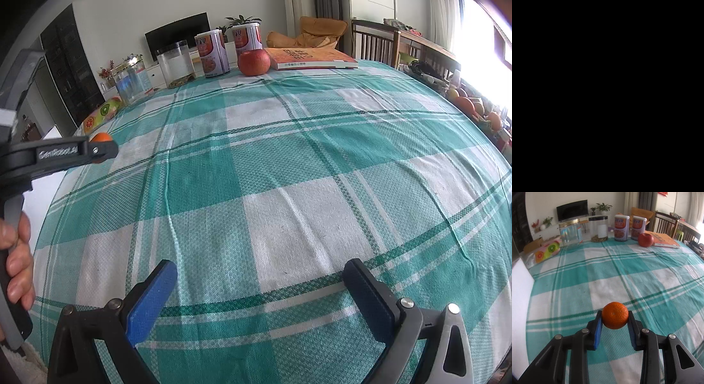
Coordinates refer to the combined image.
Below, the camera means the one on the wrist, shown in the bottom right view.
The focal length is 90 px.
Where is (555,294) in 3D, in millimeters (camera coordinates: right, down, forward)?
(-128, 16, 196)

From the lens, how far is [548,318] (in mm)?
158

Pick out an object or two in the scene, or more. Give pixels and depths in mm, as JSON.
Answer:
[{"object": "gold lid", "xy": [569, 222], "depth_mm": 256}, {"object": "fruit-print pack", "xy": [547, 250], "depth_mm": 289}, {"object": "small orange mandarin", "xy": [615, 315], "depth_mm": 99}, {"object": "orange book", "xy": [664, 240], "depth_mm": 360}, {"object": "black lid", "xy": [598, 218], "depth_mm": 290}, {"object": "red apple", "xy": [645, 240], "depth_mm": 305}]

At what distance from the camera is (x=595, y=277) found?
8.90 inches

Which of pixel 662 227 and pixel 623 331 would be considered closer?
pixel 623 331

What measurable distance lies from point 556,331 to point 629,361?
14.1 centimetres

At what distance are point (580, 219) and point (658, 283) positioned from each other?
254.9 cm

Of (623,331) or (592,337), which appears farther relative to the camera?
(623,331)

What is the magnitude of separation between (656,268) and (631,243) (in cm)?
17.4

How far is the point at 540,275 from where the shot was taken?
245mm

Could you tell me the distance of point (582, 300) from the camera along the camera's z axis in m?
0.18

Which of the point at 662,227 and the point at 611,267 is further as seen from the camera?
the point at 662,227

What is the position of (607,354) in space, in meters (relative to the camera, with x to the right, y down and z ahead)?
(-0.004, 0.107, 0.119)

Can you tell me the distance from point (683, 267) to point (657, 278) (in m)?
0.16

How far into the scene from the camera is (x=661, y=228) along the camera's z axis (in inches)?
61.03

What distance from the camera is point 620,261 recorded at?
0.869ft

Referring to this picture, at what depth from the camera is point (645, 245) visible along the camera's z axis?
1.058 ft

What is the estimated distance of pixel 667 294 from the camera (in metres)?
0.19
